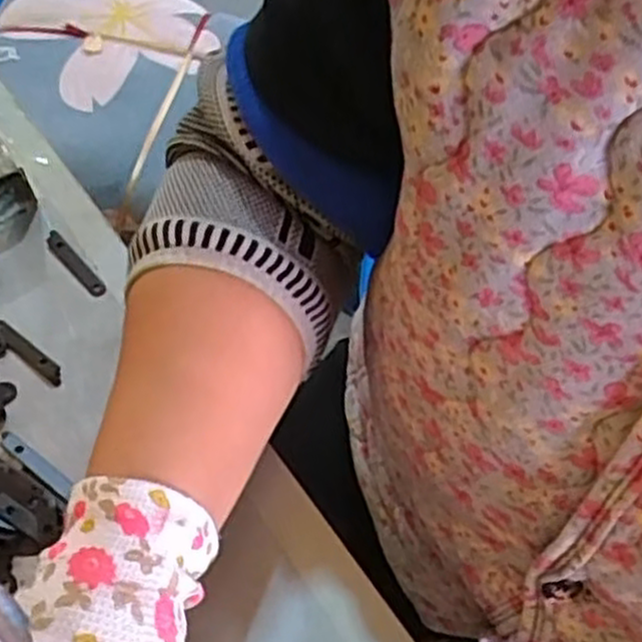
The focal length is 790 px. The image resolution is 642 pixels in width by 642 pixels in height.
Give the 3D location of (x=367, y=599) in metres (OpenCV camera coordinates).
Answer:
(0.020, 0.123, 0.347)

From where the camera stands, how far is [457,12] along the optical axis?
22.0cm

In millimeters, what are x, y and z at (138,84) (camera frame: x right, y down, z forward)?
(-202, -262, 886)

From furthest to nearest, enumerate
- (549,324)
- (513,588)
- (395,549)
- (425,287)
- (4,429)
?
(395,549) > (4,429) > (513,588) > (425,287) > (549,324)

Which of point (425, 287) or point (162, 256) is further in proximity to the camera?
point (162, 256)

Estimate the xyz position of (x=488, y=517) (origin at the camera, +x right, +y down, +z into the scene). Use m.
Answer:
(0.067, 0.078, 0.312)

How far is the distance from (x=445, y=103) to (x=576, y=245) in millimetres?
57

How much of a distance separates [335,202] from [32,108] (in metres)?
0.65

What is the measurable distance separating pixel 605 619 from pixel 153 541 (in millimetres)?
173

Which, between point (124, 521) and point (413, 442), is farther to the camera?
point (413, 442)

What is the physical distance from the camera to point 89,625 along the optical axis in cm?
23.1

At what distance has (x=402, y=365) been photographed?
12.51 inches

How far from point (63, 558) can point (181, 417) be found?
6.2cm

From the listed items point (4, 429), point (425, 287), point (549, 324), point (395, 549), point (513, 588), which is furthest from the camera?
point (395, 549)

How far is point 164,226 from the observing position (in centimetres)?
33.1

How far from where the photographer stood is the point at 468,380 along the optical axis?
0.28 meters

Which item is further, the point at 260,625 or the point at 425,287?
the point at 260,625

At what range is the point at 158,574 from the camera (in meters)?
0.25

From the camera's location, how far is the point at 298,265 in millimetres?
331

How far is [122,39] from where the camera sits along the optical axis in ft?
3.08

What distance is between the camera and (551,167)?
222 millimetres

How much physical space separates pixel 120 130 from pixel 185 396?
0.63 m

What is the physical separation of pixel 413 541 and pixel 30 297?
253 millimetres
